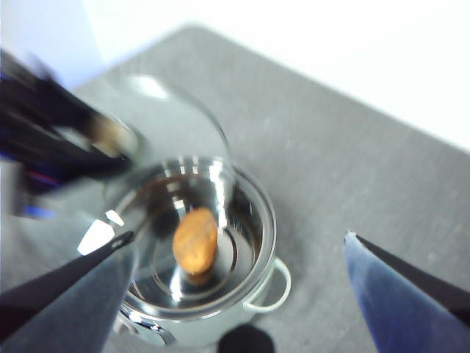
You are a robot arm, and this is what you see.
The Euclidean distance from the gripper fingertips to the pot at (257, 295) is 29.7 cm.
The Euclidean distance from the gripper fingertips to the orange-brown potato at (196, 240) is 34.2 cm.
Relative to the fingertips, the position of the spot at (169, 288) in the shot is lower.
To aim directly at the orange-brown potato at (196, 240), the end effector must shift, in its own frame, down.
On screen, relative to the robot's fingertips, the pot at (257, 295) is lower.
